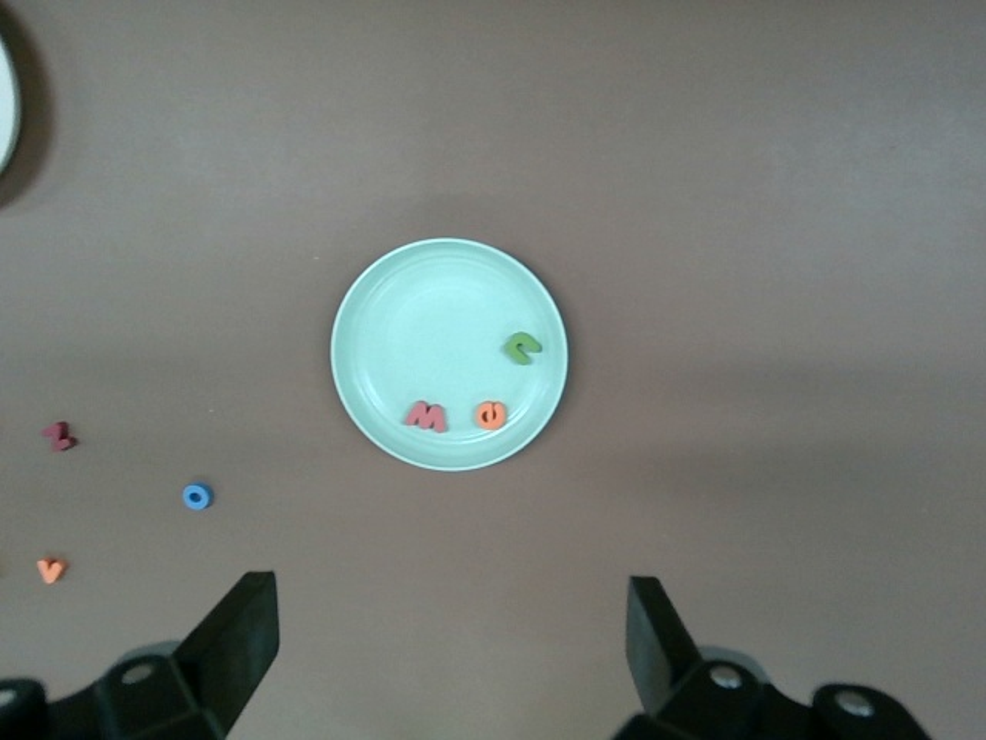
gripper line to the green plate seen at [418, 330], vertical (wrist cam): up 54 millimetres
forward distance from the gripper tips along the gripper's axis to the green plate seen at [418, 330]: 359 millimetres
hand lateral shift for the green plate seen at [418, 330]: left 53 millimetres
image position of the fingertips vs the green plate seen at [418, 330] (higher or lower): lower
